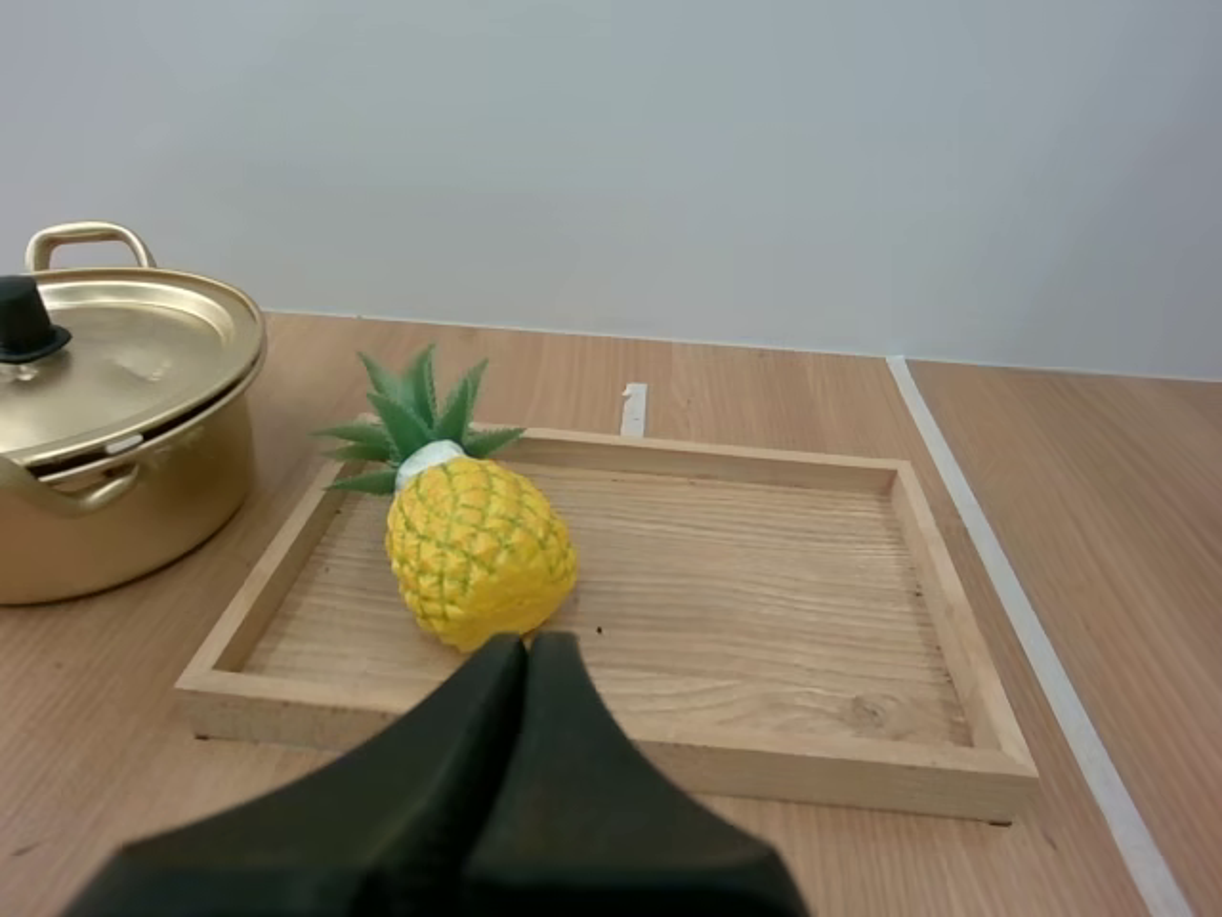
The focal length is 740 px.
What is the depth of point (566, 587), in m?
0.250
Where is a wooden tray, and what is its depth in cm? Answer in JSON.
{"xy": [770, 616], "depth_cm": 28.3}
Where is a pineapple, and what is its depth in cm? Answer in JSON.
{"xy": [482, 554], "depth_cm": 22.8}
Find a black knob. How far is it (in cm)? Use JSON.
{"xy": [31, 339], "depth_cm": 27.7}
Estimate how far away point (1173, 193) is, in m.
0.412
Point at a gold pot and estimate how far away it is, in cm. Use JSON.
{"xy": [125, 425], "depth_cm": 24.8}
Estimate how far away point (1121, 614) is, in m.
0.302
